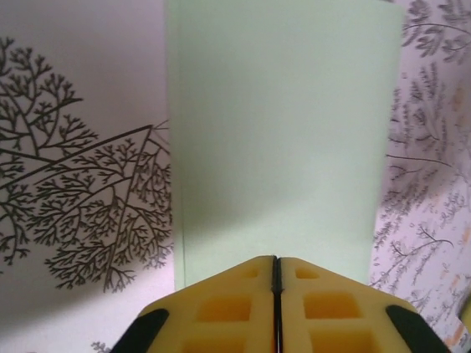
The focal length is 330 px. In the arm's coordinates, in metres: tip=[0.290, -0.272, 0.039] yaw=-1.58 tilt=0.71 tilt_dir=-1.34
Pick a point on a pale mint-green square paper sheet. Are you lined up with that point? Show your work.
Pale mint-green square paper sheet: at (283, 68)
Going straight down, the gripper lands at: (228, 236)
Error right in the image ~ 0.023 m
Error up in the image ~ 0.055 m
Image right, in the arm's axes = (cos(yaw), sin(yaw)) = (cos(-1.58), sin(-1.58)) = (-0.009, -1.000)
Image up, in the arm's axes = (-sin(yaw), cos(yaw)) = (1.000, -0.009)
Move = error right * image right + error up * image up = 0.023 * (-0.009, -1.000) + 0.055 * (1.000, -0.009) = (0.055, -0.023) m
Target = tip + move = (0.290, -0.272) + (0.055, -0.023) = (0.345, -0.295) m
Distance to move = sqrt(0.055**2 + (-0.023)**2) = 0.060 m
Lined up (within 0.02 m)? 0.060 >= 0.02, so no
